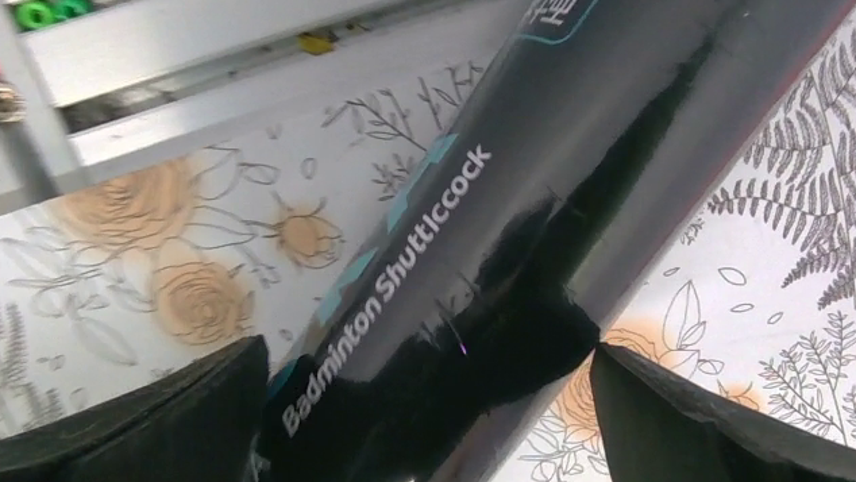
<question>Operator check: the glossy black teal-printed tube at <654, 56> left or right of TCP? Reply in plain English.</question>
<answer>From the hand's current position, the glossy black teal-printed tube at <654, 56> is to the right.</answer>
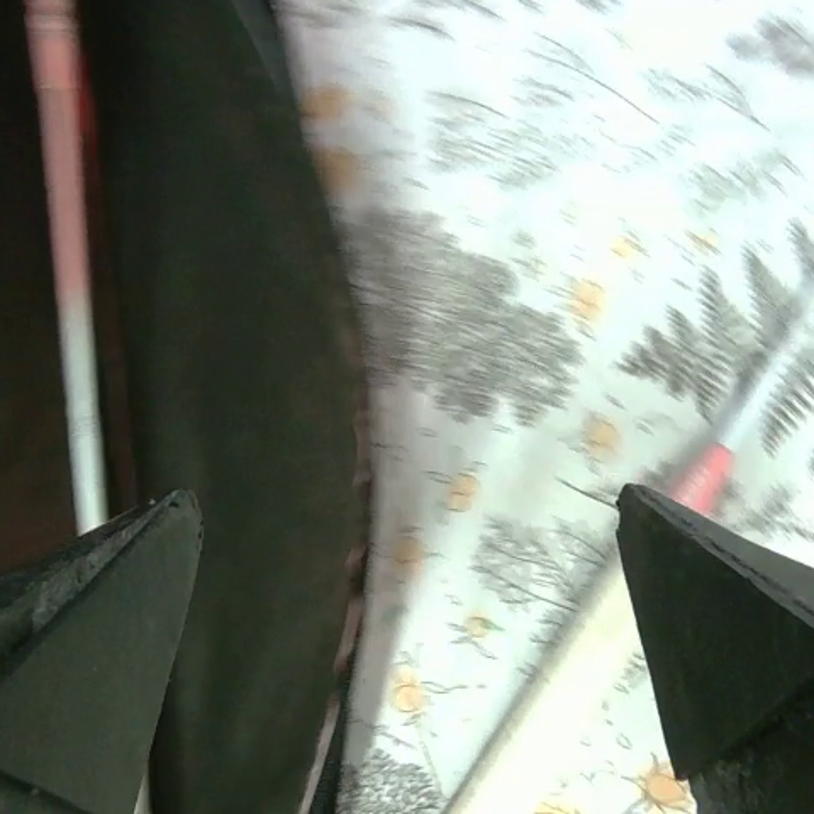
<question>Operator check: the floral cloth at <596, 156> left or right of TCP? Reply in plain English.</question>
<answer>From the hand's current position, the floral cloth at <596, 156> is to the right.</answer>
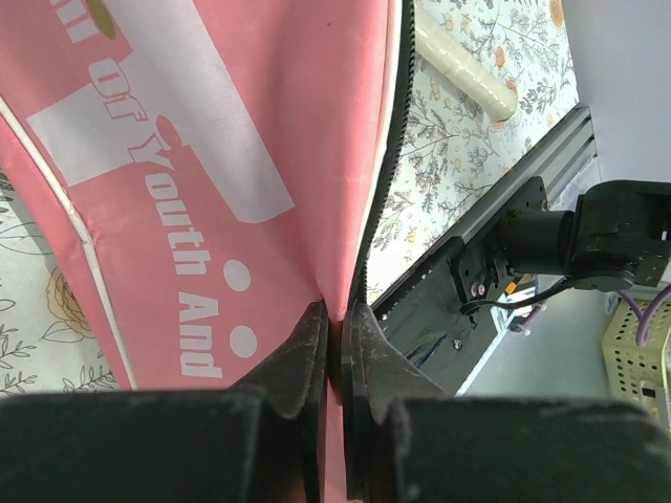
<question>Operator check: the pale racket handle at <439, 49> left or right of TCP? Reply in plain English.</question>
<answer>From the hand's current position, the pale racket handle at <439, 49> is to the right.</answer>
